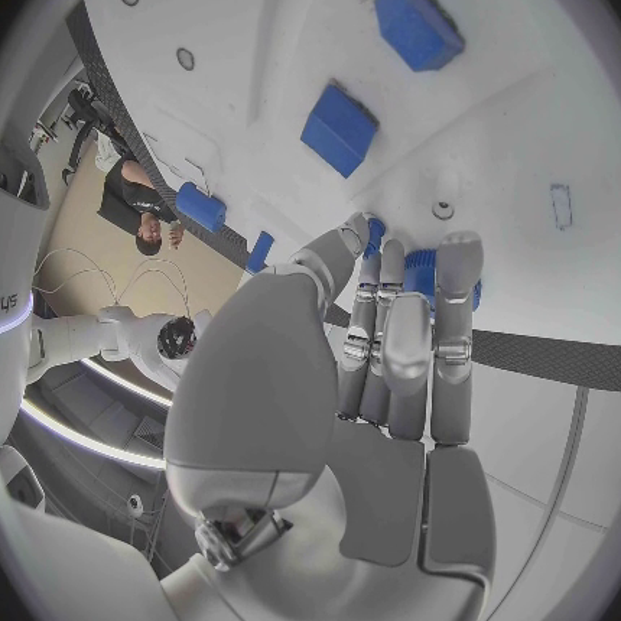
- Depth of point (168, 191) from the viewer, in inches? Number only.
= 11.7
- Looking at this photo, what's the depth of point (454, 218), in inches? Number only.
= 3.0
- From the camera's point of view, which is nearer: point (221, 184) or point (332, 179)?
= point (332, 179)
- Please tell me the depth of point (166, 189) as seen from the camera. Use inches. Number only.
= 11.6
